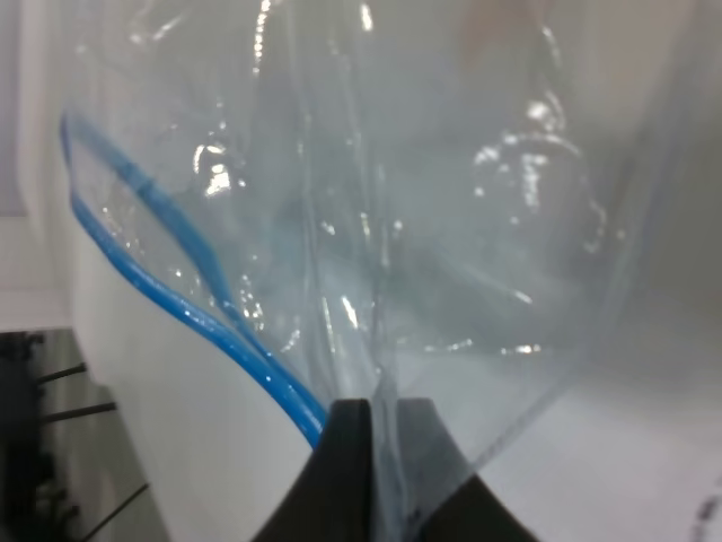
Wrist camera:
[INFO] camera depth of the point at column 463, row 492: 8.7 centimetres.
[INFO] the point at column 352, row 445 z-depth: 9.8 centimetres.
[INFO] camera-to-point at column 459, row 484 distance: 8.9 centimetres.
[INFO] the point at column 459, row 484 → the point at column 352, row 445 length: 1.7 centimetres.
